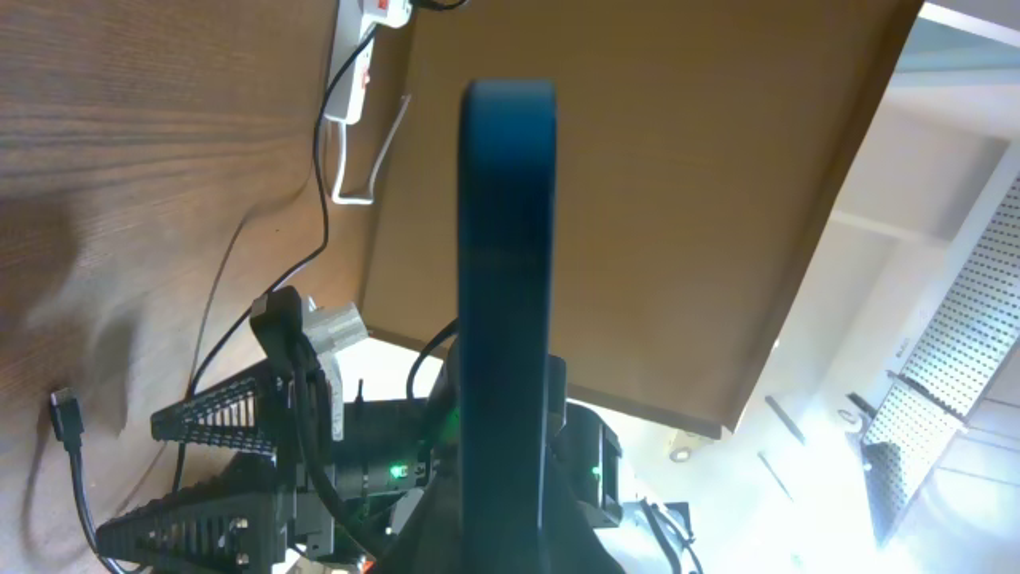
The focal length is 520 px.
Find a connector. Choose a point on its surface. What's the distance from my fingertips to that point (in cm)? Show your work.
Where the fingertips would meet: at (505, 471), depth ≈ 9.5 cm
Connector: at (66, 408), depth ≈ 24.5 cm
Ahead = object depth - fingertip depth = 24.5 - 9.5 = 15.0 cm
Right of the fingertips ≈ -21.2 cm
Down from the fingertips ≈ 2.4 cm
Distance = √(ahead² + right² + down²) = √(15.0² + (-21.2)² + 2.4²) = 26.1 cm
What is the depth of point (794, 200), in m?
0.907
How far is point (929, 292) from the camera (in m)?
2.093
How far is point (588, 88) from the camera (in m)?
0.878
